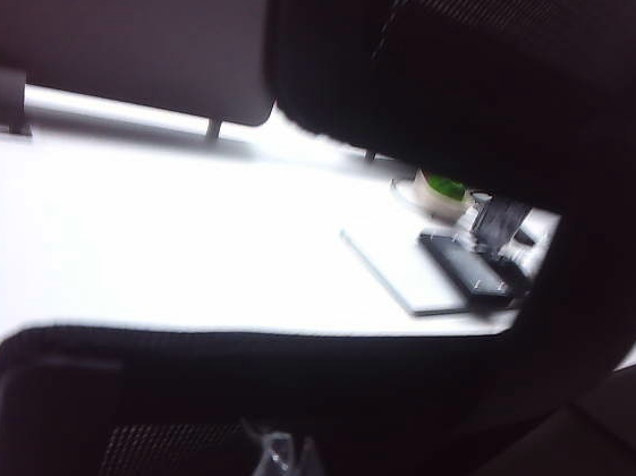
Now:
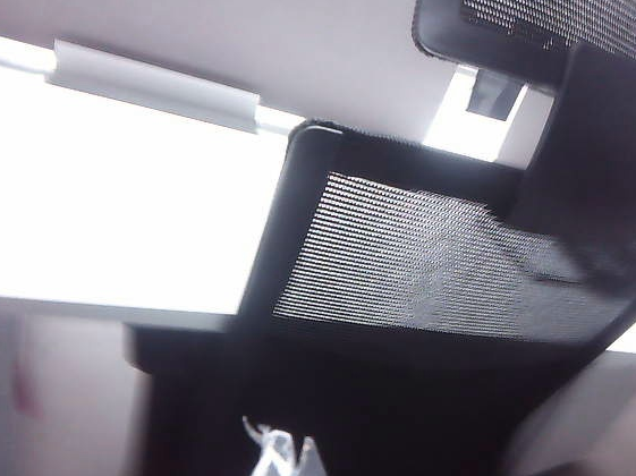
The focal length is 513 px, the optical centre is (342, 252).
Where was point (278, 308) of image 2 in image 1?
out of view
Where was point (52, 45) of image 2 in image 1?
out of view
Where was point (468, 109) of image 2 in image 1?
hidden
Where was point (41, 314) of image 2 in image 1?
out of view
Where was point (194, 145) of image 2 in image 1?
out of view
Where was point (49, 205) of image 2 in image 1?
out of view
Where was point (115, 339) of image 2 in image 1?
out of view
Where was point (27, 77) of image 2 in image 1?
out of view
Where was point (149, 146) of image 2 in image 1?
out of view
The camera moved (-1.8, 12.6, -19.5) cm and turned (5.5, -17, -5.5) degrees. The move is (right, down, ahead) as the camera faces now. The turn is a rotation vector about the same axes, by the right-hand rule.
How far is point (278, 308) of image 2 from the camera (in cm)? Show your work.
Same point in image 1: out of view, so can't triangulate
Depth ~ 47.0 cm
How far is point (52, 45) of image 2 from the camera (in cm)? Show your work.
Same point in image 1: out of view, so can't triangulate
Depth ~ 93.5 cm
